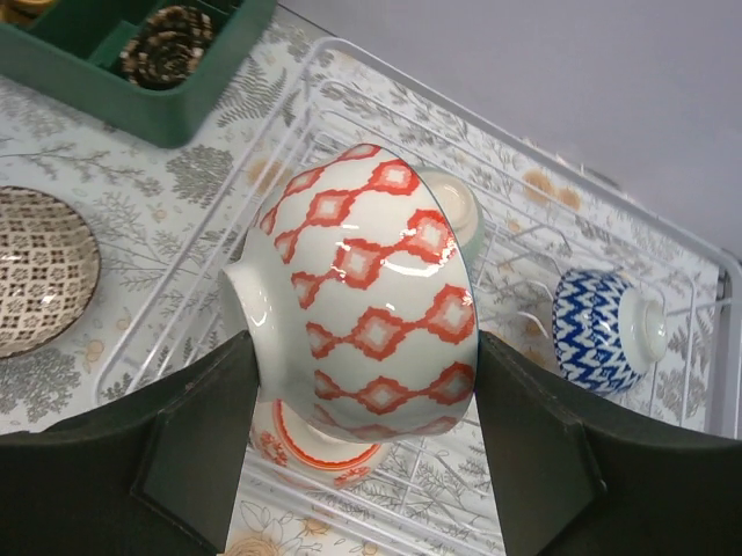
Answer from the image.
What's the distance between the green tray located at 63,57 and the blue-and-white bowl located at 609,330 in mm?
Answer:
438 mm.
Judging by the image, how wide do you think the blue-and-white bowl located at 609,330 is in mm?
Answer:
91 mm.
How much distance separates the camera from the green tray located at 63,57 in mm?
Answer:
313 mm.
Depth of the blue-and-white bowl located at 609,330 from the viewer in mm?
Answer:
339 mm.
